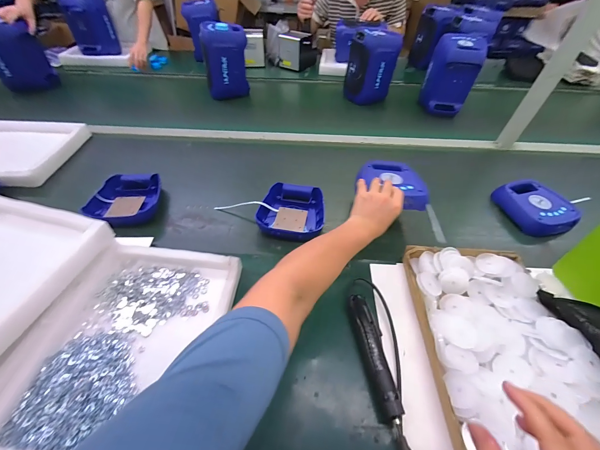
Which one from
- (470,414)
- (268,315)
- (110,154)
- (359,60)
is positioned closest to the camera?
(268,315)

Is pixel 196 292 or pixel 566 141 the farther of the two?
pixel 566 141

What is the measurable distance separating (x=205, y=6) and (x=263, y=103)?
0.583m

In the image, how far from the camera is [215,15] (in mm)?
1364

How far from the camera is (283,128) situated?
1.381 meters

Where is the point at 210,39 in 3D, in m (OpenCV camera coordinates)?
(-0.335, -0.695, 0.999)

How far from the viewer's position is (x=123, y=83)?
4.257ft

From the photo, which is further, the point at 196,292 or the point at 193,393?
the point at 196,292

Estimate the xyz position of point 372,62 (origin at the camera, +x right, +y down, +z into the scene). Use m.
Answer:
(0.277, -0.618, 1.013)

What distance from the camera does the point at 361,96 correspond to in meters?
1.115

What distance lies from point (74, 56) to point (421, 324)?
192.2 centimetres

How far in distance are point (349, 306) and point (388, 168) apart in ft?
1.177

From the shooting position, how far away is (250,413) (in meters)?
0.223

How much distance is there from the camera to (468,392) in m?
0.410

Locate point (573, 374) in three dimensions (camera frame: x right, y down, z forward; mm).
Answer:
(416, 227, 406)

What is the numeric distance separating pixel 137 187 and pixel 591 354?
3.378 ft

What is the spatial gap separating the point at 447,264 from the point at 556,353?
0.678 feet

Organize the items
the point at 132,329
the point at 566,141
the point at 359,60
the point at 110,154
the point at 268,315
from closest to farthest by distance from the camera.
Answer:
1. the point at 268,315
2. the point at 132,329
3. the point at 110,154
4. the point at 359,60
5. the point at 566,141

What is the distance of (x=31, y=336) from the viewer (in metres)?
0.438

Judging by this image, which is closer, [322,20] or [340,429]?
[340,429]

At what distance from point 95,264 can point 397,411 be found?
23.56 inches

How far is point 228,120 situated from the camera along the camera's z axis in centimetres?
131.7

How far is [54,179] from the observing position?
2.674ft
